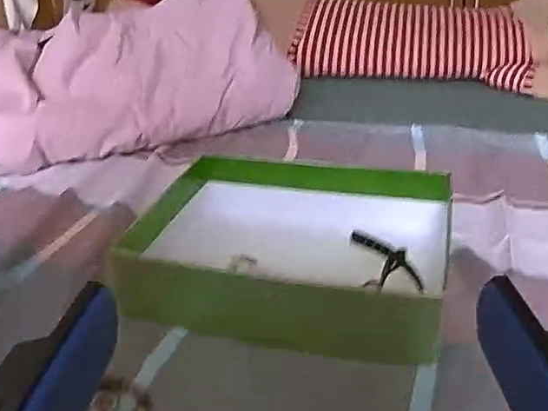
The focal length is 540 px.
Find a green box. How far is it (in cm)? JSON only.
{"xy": [292, 211], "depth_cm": 57.9}
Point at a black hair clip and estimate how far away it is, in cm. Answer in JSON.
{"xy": [393, 259], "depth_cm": 39.7}
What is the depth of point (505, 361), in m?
0.095
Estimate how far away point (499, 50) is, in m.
1.059
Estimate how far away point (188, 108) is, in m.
0.801
